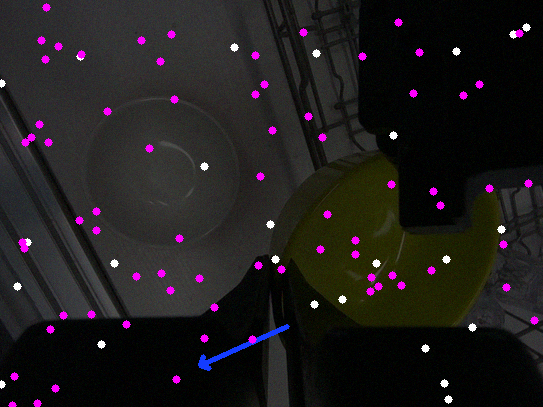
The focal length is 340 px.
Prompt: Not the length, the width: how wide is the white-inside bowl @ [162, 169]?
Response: 11.7 centimetres.

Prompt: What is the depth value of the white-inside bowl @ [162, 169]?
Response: 30.3 centimetres.

